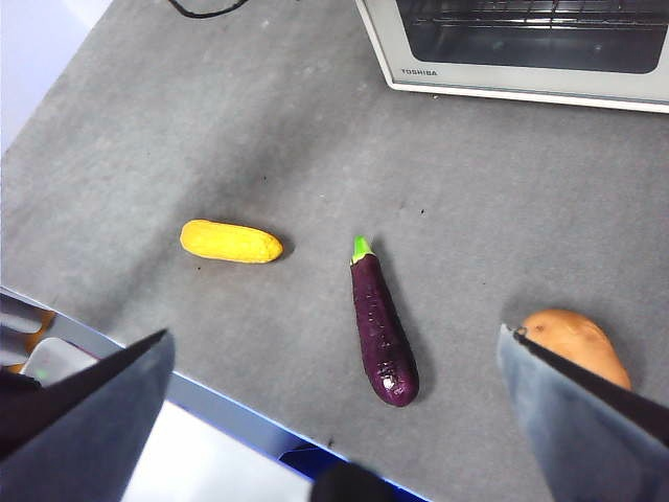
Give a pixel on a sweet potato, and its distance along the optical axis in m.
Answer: (x=575, y=343), 0.349 m
